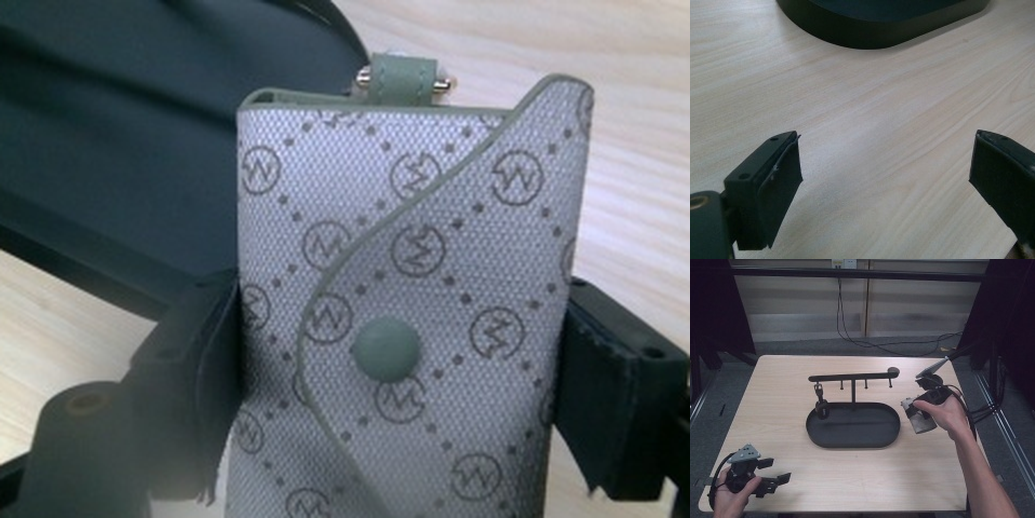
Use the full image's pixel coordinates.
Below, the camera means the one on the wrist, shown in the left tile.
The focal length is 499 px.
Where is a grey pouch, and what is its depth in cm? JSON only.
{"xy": [405, 332], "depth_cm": 7.7}
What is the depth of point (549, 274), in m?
0.076
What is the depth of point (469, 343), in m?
0.077
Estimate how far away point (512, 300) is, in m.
0.076
